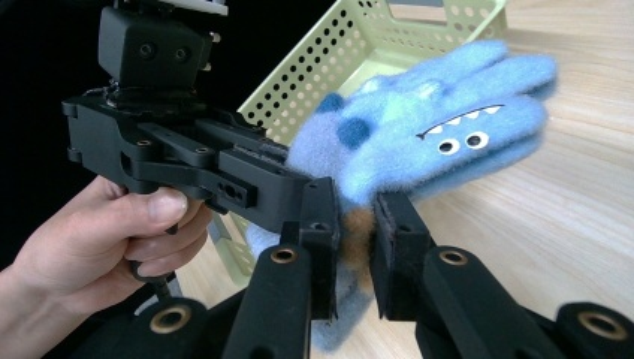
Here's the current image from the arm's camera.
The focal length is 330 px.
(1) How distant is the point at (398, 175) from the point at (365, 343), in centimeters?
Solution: Approximately 19.9 cm
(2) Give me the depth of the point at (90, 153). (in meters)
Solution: Approximately 0.156 m
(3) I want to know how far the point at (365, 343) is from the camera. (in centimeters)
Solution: Approximately 24.8 cm
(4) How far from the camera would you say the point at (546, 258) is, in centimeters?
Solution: Approximately 20.9 cm
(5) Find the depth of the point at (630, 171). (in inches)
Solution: Approximately 8.2 in
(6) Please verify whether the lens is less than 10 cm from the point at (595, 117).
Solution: No
